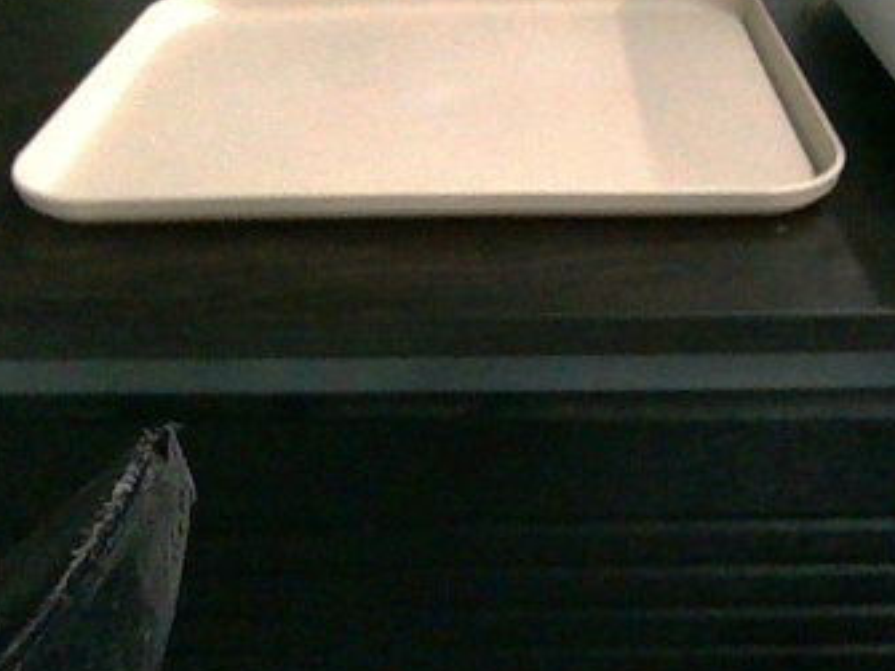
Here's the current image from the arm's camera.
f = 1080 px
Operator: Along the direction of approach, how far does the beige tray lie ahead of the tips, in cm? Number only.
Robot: 34.9
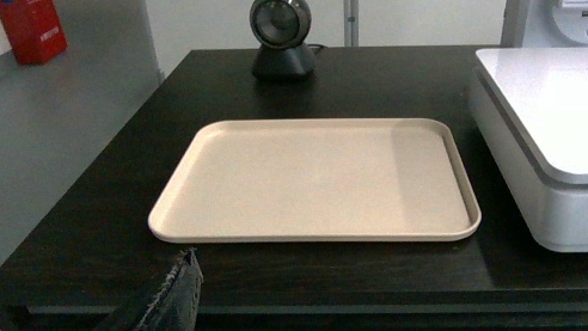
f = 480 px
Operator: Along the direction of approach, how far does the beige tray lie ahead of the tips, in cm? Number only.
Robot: 35.0
